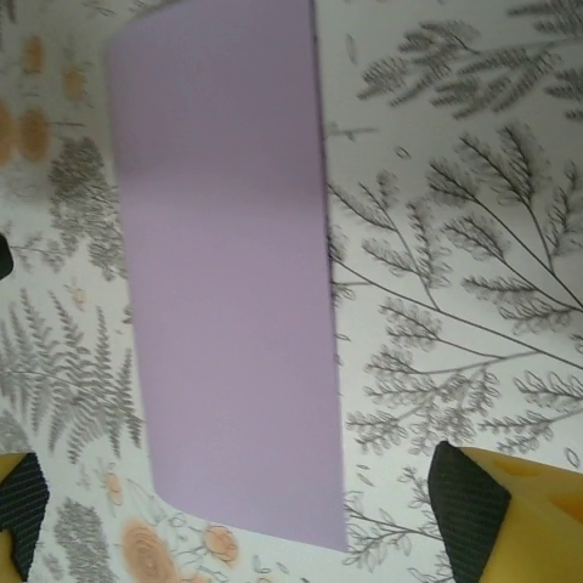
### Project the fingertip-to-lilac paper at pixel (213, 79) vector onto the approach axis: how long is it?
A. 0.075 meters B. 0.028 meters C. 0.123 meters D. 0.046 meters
C

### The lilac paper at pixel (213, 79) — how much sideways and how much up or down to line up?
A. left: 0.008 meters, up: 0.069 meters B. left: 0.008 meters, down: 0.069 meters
A

